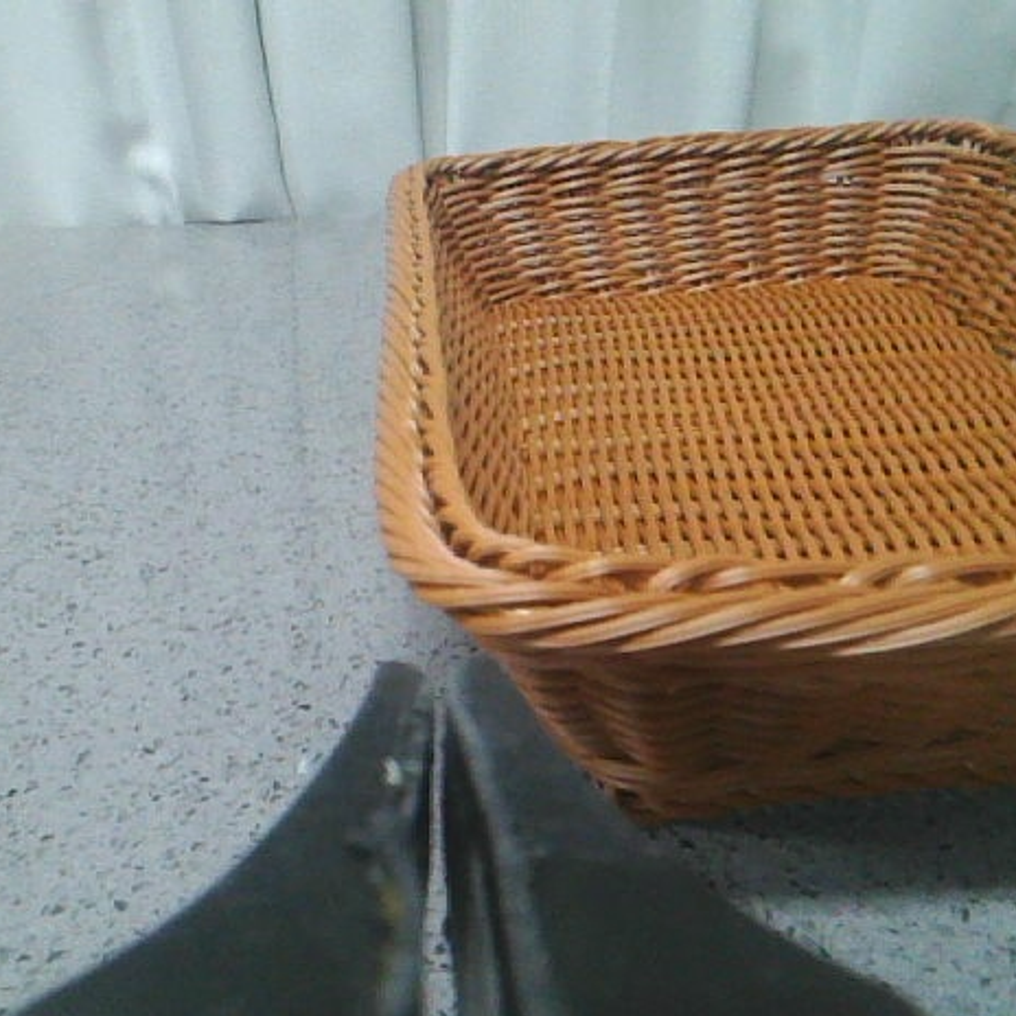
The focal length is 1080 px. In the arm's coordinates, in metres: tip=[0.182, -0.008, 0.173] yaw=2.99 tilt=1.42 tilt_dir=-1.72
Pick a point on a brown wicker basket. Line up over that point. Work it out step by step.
Brown wicker basket: at (752, 443)
Going straight down, the gripper lands: below the image
Error right in the image ≈ 0.097 m
Error up in the image ≈ 0.200 m
Image right, in the arm's axes = (cos(yaw), sin(yaw)) = (cos(2.99), sin(2.99)) = (-0.989, 0.151)
Image up, in the arm's axes = (-sin(yaw), cos(yaw)) = (-0.151, -0.989)
Move = error right × image right + error up × image up = 0.097 × (-0.989, 0.151) + 0.200 × (-0.151, -0.989) = (-0.126, -0.183) m
Goal = tip + move = (0.182, -0.008) + (-0.126, -0.183) = (0.056, -0.191) m
Distance to move = √((-0.126)² + (-0.183)²) = 0.222 m
Lined up before moving (within 0.02 m)? 0.222 ≥ 0.02, so no
